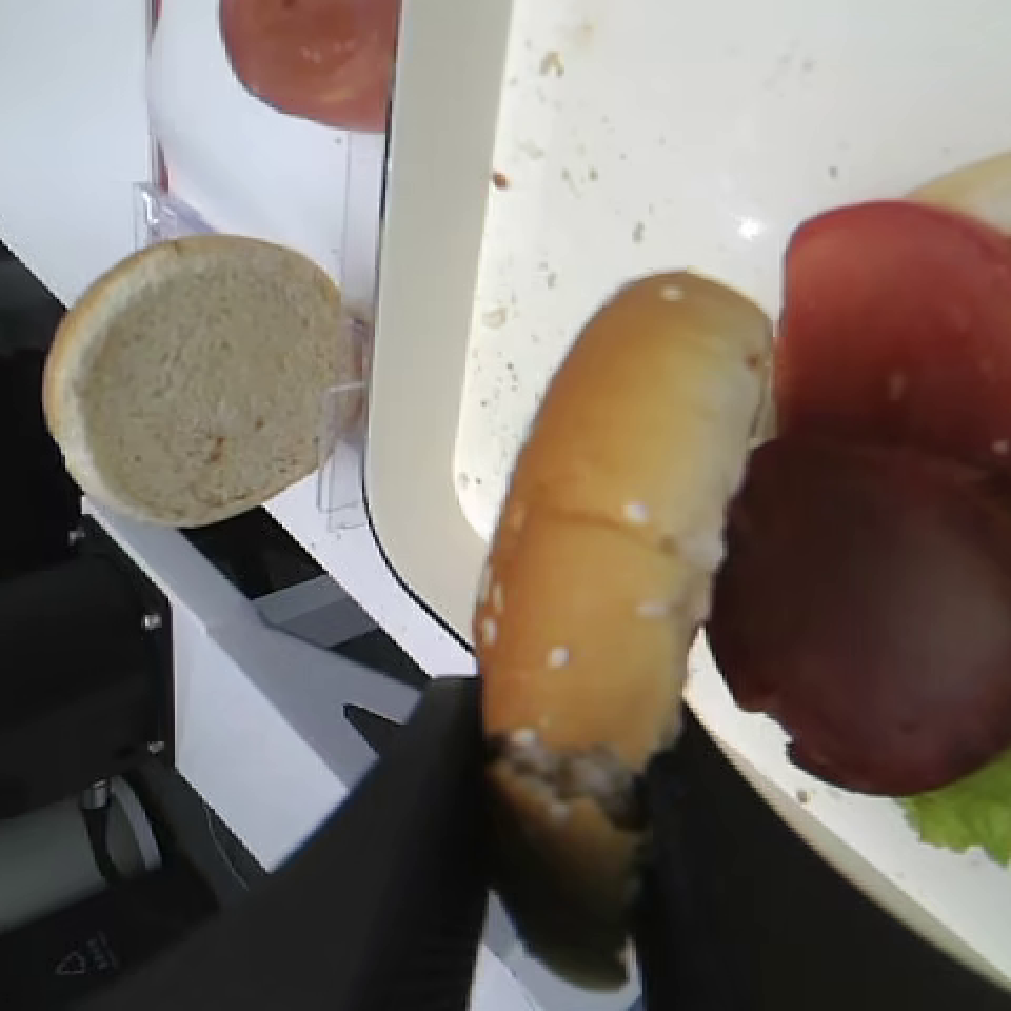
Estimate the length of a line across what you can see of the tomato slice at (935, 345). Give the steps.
Physical size: about 3.3 cm
Edge pixels: (910, 444), (969, 220)
Size in pixels = sqrt((969 - 910)^2 + (444 - 220)^2) = 232 px
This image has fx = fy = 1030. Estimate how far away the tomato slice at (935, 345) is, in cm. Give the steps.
Depth = focal length * physical size / size in pixels = 1030 * 3.3 / 232 = 14.7 cm
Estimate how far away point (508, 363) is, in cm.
25.8
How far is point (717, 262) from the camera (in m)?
0.202
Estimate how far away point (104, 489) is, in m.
0.267
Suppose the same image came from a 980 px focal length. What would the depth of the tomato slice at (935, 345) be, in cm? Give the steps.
Depth = focal length * physical size / size in pixels = 980 * 3.3 / 232 = 13.9 cm
